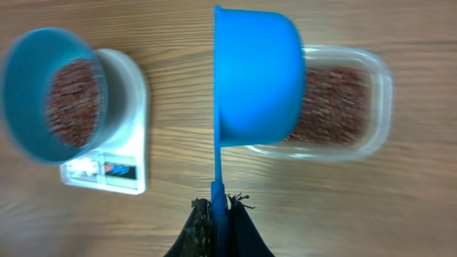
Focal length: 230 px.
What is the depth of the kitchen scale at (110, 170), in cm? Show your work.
Physical size ≈ 22.0 cm
Edge pixels: (101, 189), (122, 53)
Size in pixels = √((122 - 101)² + (189 - 53)²) = 138 px
Depth = focal length × physical size / size in pixels = 230 × 22.0 / 138 = 36.7 cm
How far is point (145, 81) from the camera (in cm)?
35.0
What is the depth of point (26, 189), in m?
0.435
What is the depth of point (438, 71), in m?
0.272
